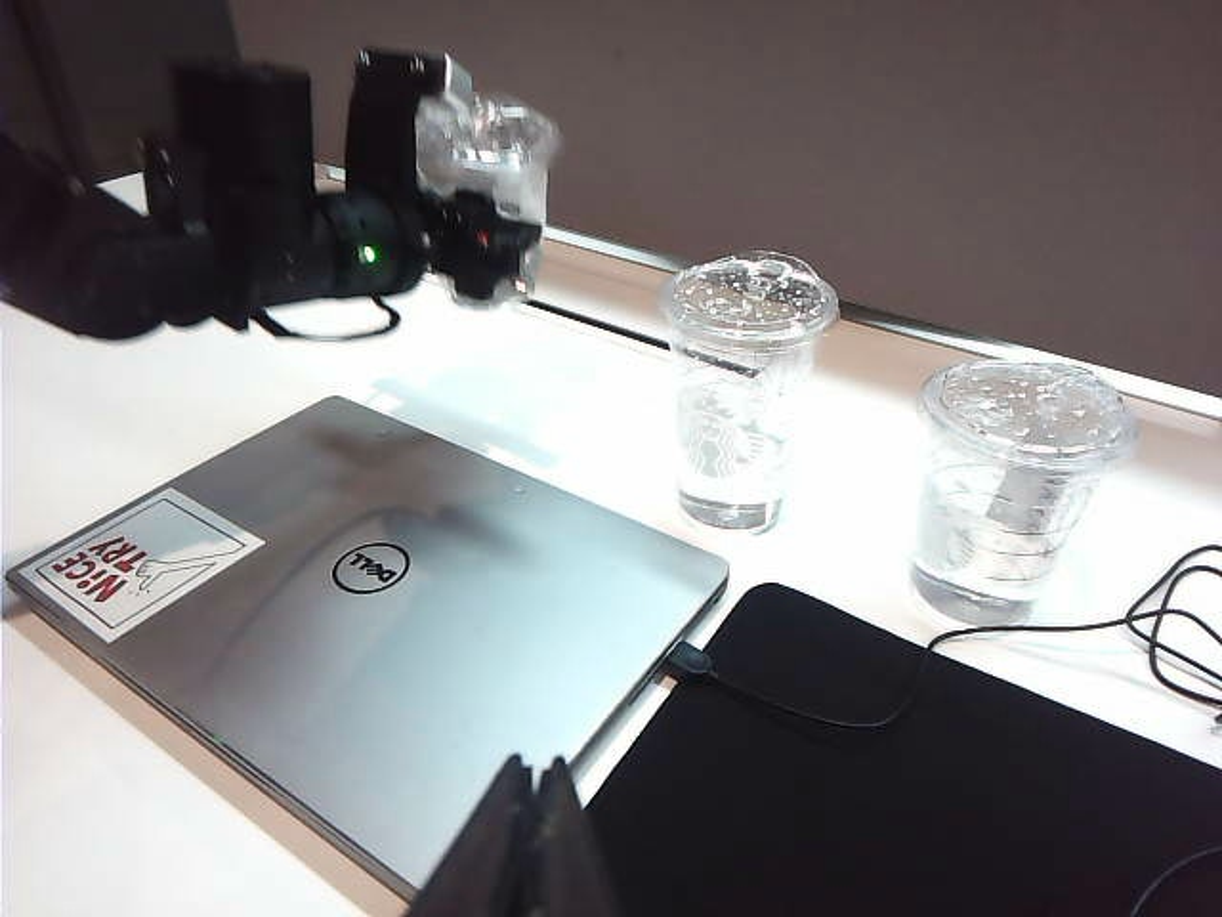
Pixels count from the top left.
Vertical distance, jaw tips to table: 10.0 in
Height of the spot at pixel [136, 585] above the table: 0.7 in
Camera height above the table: 13.3 in
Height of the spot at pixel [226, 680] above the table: 0.7 in
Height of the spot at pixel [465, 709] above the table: 0.7 in
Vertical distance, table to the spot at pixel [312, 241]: 7.1 in
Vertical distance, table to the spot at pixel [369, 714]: 0.7 in
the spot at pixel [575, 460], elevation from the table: 0.0 in
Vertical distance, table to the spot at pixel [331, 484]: 0.8 in
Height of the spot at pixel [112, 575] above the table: 0.7 in
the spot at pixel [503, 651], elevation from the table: 0.7 in
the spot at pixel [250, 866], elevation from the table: 0.0 in
